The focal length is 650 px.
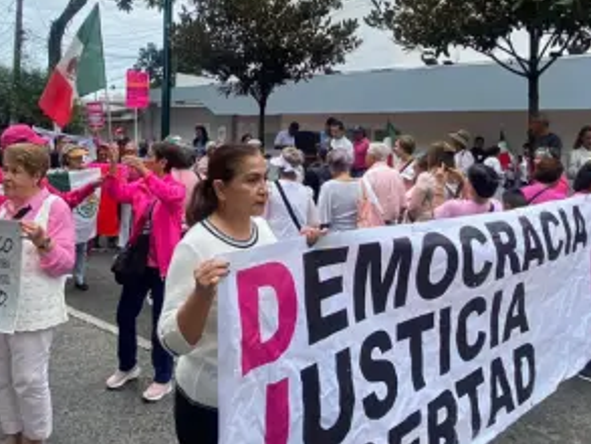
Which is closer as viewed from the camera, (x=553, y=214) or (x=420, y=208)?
(x=553, y=214)

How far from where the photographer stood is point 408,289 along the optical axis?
2677 mm

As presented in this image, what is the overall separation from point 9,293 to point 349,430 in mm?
1793

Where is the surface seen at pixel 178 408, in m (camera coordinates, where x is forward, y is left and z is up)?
(2.19, 0.40, -0.62)

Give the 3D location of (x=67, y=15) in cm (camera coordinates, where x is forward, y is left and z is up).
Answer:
(2305, 847, 767)

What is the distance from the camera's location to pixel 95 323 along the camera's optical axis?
608cm

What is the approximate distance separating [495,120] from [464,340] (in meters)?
14.4

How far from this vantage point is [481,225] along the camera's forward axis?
3.21m

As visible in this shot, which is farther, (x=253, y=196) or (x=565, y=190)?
(x=565, y=190)

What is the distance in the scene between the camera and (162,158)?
14.7 feet

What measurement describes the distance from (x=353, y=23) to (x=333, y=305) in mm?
13130

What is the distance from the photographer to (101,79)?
295 inches

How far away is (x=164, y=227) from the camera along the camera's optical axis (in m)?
4.21

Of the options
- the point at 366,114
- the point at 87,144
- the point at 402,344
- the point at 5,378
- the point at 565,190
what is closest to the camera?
the point at 402,344

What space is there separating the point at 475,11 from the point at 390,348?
6.97 m

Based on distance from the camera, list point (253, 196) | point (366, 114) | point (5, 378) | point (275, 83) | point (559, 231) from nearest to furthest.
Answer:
point (253, 196)
point (5, 378)
point (559, 231)
point (275, 83)
point (366, 114)

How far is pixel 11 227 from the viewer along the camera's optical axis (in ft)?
10.1

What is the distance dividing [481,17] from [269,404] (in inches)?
296

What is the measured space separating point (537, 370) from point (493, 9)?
5.93m

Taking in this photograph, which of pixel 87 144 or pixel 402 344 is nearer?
pixel 402 344

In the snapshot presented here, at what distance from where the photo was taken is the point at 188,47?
15013mm

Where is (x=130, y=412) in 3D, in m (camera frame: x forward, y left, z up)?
(4.12, 1.05, -1.20)

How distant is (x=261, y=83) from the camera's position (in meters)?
15.1
